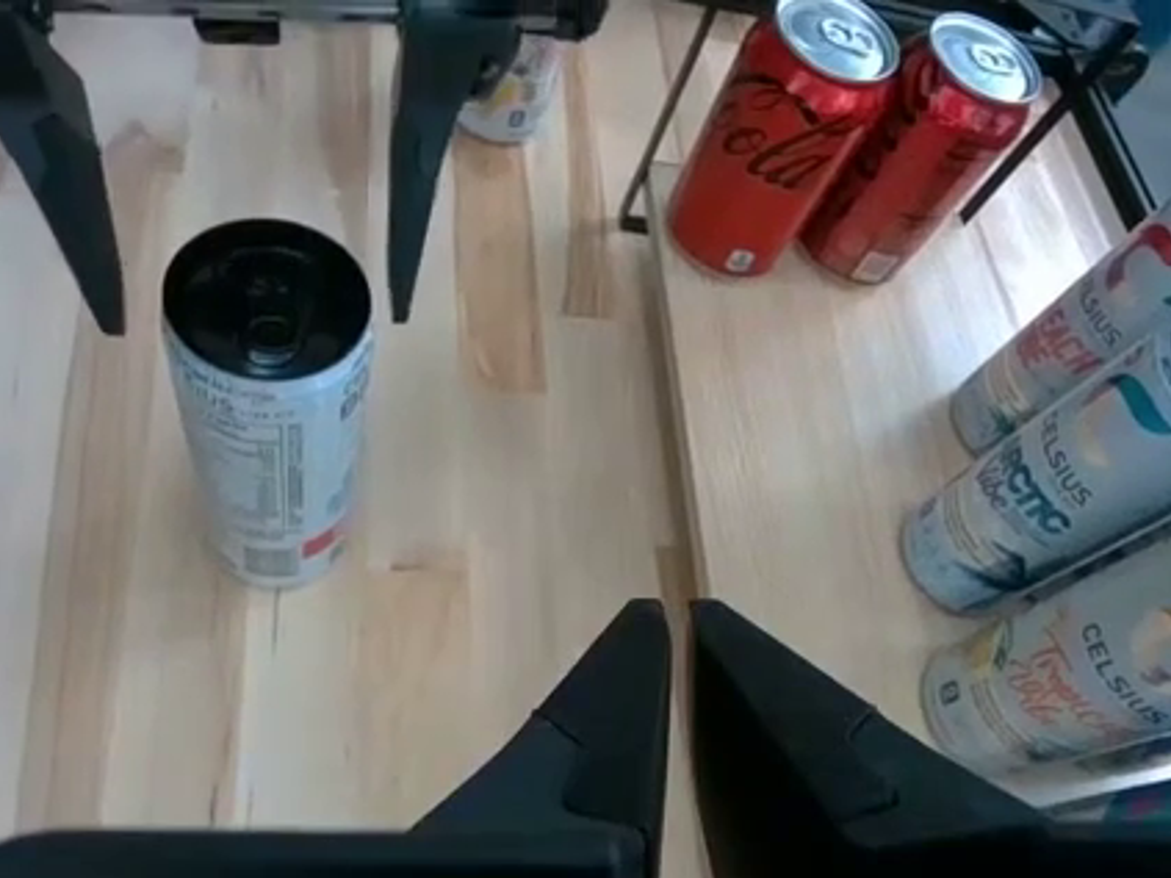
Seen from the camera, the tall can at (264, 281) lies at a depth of 0.249 meters.
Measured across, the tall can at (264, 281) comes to 0.050 meters.
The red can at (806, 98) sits 0.355 meters from the camera.
